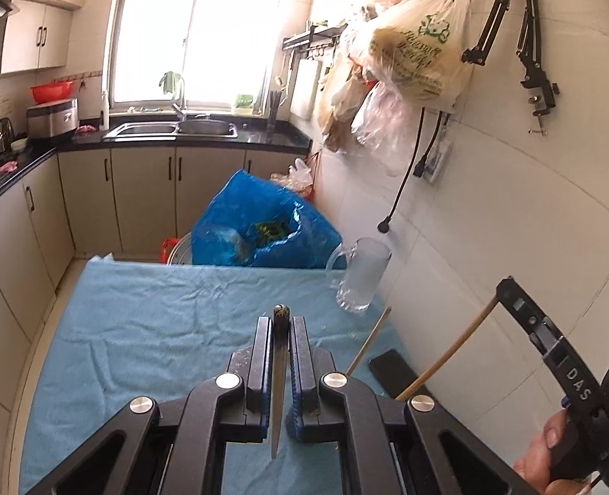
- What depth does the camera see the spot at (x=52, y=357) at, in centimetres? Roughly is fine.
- about 31 centimetres
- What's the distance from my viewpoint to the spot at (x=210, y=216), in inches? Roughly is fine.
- about 31 inches
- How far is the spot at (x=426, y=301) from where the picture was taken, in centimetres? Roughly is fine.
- about 66 centimetres
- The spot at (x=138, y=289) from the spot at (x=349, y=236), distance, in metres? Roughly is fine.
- about 0.76 metres
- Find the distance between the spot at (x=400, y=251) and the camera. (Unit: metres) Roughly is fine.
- about 0.77 metres
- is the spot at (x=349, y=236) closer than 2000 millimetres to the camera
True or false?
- true
